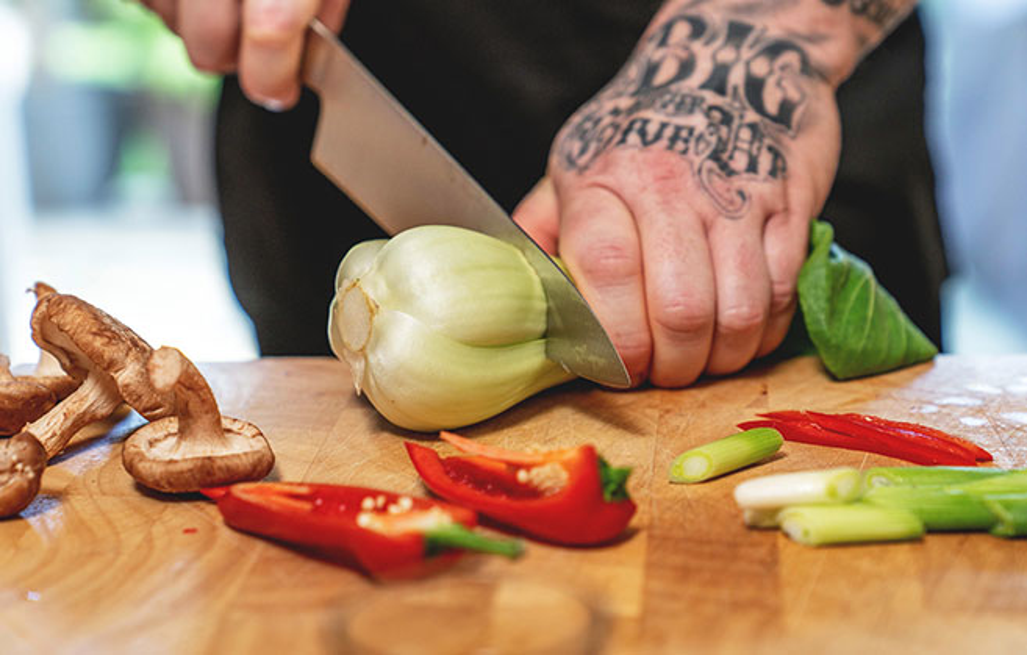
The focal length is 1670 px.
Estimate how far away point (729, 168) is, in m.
0.664
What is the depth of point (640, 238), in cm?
63.5
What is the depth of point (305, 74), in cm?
69.4
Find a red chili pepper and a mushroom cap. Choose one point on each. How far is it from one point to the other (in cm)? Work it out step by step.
Red chili pepper: at (357, 526), depth ≈ 49.7 cm
Mushroom cap: at (196, 457), depth ≈ 54.0 cm
Difference in the image plane ≈ 5.9 cm
Depth difference = 54.0 − 49.7 = 4.3 cm
Straight-line distance = √(difference in the image plane² + depth difference²) = √(5.9² + 4.3²) = 7.3 cm
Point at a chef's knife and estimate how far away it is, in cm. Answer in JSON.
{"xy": [432, 193], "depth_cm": 65.8}
